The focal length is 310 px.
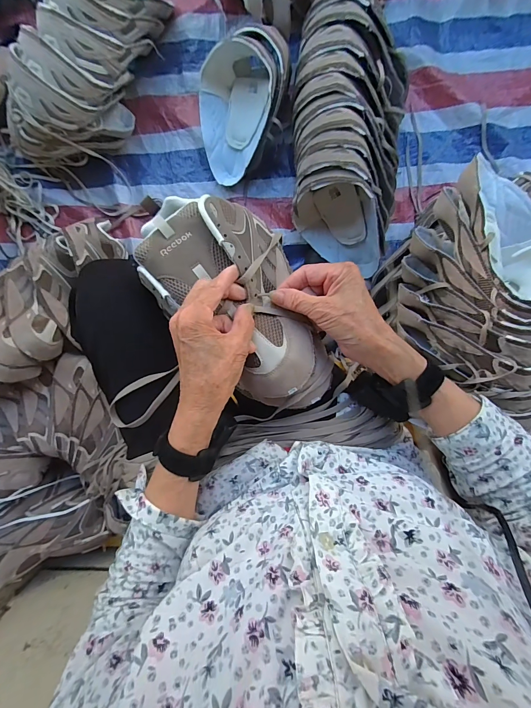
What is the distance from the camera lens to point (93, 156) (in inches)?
29.64

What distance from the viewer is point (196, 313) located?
0.917 feet

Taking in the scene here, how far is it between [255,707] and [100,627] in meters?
0.18

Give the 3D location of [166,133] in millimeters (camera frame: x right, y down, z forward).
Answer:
(-246, -547, 779)

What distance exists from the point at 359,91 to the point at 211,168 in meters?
0.35

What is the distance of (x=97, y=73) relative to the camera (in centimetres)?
65.0

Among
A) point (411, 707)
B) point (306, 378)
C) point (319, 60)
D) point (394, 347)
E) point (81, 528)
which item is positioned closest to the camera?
point (411, 707)

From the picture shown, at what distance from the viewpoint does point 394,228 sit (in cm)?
78.0

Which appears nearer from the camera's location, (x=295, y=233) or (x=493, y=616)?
(x=493, y=616)

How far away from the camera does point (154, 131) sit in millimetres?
788

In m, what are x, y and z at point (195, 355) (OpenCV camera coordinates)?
(-0.062, 0.001, 0.279)

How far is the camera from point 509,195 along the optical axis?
51.1 cm

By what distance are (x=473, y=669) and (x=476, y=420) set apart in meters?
0.20

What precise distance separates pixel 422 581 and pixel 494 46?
3.610ft

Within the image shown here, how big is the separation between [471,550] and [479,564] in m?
0.01

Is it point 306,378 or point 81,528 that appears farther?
point 81,528

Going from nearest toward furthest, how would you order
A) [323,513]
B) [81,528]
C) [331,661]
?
[331,661] < [323,513] < [81,528]

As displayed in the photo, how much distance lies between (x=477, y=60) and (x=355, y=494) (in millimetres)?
1027

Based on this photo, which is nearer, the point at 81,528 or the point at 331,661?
the point at 331,661

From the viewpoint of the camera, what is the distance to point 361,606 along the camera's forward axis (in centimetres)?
18.3

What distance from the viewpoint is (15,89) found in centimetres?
60.8

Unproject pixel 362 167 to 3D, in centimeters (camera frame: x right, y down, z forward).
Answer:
(18.2, -34.9, 58.9)

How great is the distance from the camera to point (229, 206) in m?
0.36
